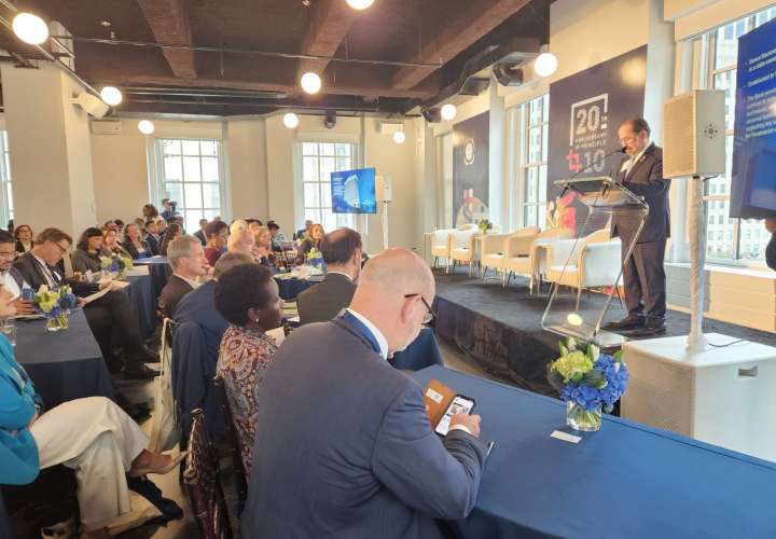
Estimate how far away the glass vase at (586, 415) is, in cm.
150.9
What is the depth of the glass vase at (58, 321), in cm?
301.6
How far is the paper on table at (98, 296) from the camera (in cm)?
431.2
